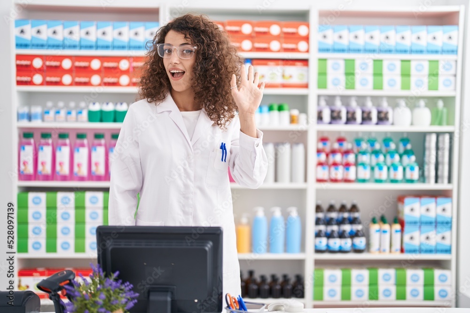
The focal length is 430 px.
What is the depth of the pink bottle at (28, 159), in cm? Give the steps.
Endpoints: (27, 131), (27, 180)
True size ≈ 34.2 cm
Size in pixels = 180 - 131 = 49 px
Distance = focal length · true size / size in pixels = 430 · 34.2 / 49 = 300.1 cm
